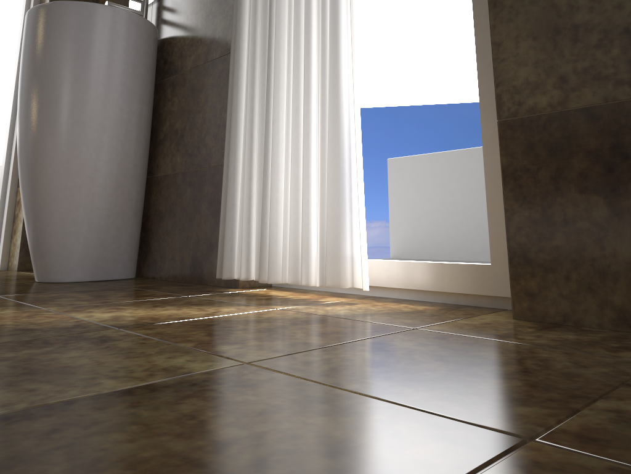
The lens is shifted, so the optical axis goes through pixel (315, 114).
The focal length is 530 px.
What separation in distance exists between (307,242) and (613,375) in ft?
2.55

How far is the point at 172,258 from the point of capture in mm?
1758

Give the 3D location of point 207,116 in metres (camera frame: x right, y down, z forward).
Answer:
(-0.35, 0.01, 1.74)

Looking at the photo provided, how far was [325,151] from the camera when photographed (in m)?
1.27

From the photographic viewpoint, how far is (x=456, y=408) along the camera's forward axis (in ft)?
1.48

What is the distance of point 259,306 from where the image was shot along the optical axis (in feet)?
3.66

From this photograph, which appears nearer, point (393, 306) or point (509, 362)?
point (509, 362)

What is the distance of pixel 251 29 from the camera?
5.08 feet

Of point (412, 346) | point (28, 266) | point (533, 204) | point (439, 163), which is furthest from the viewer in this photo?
point (439, 163)

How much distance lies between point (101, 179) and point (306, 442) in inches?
59.3

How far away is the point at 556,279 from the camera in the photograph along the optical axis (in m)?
0.89

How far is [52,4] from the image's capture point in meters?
1.76

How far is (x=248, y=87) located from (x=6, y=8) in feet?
6.41

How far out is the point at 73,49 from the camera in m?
1.72

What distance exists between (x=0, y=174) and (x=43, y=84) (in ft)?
3.44

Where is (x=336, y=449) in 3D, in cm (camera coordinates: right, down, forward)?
(1, 23, 36)

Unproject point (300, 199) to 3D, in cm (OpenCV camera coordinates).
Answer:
(-4, 21, 130)

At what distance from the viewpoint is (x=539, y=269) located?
91cm

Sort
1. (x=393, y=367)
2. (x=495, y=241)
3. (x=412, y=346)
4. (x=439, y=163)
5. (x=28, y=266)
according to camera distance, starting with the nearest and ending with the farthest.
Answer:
(x=393, y=367) → (x=412, y=346) → (x=495, y=241) → (x=28, y=266) → (x=439, y=163)

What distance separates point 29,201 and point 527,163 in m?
1.50

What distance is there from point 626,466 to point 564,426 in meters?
0.07

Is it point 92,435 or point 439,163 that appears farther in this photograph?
point 439,163

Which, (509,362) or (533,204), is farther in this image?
(533,204)
